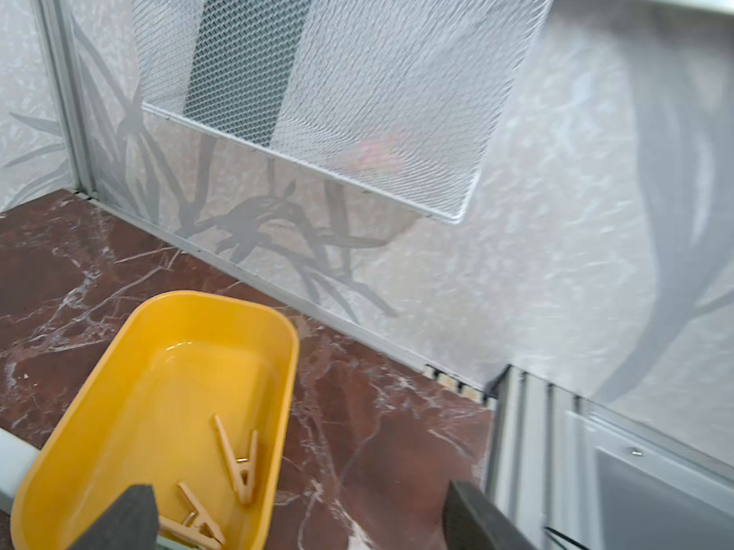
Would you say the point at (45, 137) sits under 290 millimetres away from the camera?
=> No.
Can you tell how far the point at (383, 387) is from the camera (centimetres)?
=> 44.1 centimetres.
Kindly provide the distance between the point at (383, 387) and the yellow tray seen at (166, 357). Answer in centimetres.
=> 23.7 centimetres.
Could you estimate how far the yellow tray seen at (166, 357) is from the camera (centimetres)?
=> 38.1 centimetres.
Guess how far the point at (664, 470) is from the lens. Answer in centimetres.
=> 46.0 centimetres.
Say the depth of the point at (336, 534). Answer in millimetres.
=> 314 millimetres.
